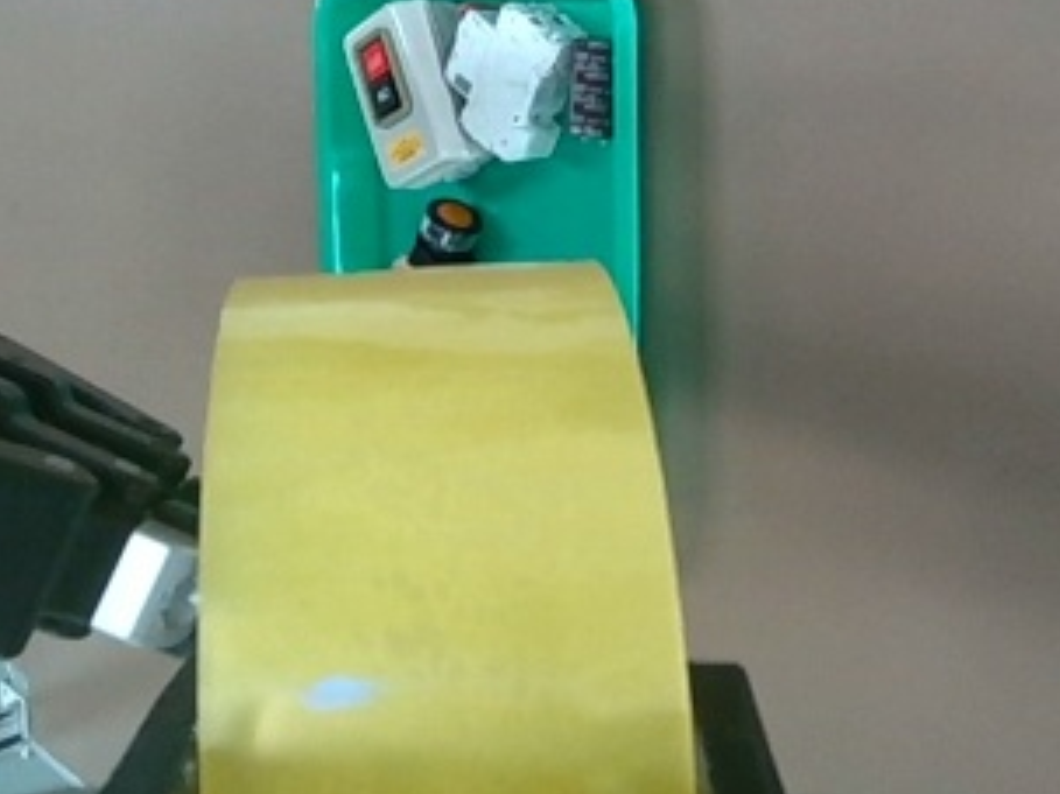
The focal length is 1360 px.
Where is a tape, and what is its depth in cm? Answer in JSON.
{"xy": [442, 669], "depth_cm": 13.5}
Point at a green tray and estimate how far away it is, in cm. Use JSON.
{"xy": [561, 208], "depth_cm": 76.2}
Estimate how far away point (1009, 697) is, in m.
0.62
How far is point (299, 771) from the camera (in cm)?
13.3
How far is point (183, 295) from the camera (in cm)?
106.5
